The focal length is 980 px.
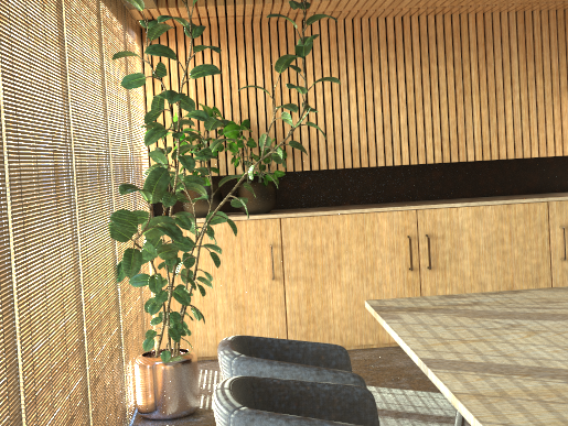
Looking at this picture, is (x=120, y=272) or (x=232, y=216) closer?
(x=120, y=272)

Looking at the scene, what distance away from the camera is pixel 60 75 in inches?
187

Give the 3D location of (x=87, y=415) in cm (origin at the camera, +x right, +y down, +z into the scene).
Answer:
(-98, 102, 497)

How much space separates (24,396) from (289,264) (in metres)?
5.27

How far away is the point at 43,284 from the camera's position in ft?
13.3

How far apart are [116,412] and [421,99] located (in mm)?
4698

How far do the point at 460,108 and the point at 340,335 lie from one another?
2.50m

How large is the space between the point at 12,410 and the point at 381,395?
13.4 ft

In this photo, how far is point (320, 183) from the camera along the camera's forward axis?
9.57 m

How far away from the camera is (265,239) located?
8.75 meters

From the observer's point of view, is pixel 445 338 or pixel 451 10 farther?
pixel 451 10

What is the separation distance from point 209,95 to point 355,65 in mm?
1434

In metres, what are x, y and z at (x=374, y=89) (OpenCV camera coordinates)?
(0.87, -1.19, 9.34)

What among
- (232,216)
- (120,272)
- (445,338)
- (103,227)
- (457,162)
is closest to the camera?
(445,338)

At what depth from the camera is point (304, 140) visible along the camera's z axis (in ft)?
30.6

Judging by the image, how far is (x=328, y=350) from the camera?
4788mm

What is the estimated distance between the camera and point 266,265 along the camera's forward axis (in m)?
8.77

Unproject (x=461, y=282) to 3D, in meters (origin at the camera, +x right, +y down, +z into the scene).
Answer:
(1.62, 0.63, 8.86)

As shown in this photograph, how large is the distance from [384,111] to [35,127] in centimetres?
567

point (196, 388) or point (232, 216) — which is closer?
point (196, 388)

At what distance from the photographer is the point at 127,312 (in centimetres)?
688

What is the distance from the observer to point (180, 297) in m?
6.65

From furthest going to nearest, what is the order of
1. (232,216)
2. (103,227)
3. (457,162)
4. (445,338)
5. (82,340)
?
(457,162) → (232,216) → (103,227) → (82,340) → (445,338)
